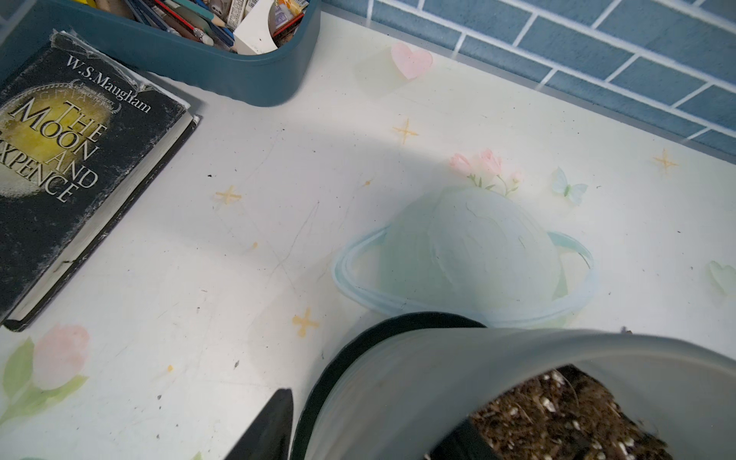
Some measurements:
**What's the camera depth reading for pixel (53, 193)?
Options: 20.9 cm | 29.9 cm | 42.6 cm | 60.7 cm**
20.9 cm

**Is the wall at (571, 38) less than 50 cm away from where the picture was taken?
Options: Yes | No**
Yes

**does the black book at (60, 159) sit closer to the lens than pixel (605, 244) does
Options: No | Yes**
Yes

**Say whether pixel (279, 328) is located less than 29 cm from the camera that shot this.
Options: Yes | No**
Yes

